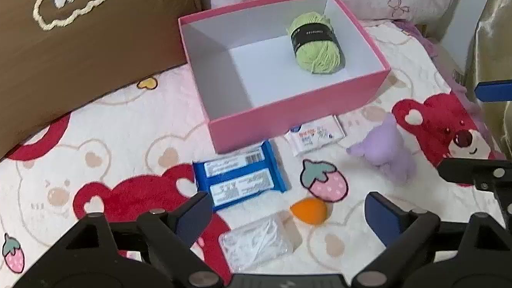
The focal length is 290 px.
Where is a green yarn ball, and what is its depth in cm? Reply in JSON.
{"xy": [318, 57], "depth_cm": 48.6}
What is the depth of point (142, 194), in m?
0.393
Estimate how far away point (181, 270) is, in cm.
6.1
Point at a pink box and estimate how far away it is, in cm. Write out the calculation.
Position in the image: (254, 90)
Endpoints: (196, 87), (367, 34)
Span in the image = sqrt((367 - 196)^2 + (87 - 34)^2) = 179 px
Actual span ≈ 31.0 cm
Distance from the camera = focal length * actual span / span in the image = 290 * 31.0 / 179 = 50.2 cm
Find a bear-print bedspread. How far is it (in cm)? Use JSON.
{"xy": [120, 156], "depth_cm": 41.3}
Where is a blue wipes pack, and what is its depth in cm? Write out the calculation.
Position in the image: (237, 177)
Endpoints: (198, 189), (277, 165)
Span in the image = sqrt((277 - 198)^2 + (189 - 165)^2) = 83 px
Actual span ≈ 12.6 cm
Distance from the camera = focal length * actual span / span in the image = 290 * 12.6 / 83 = 44.0 cm
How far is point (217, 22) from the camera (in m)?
0.456
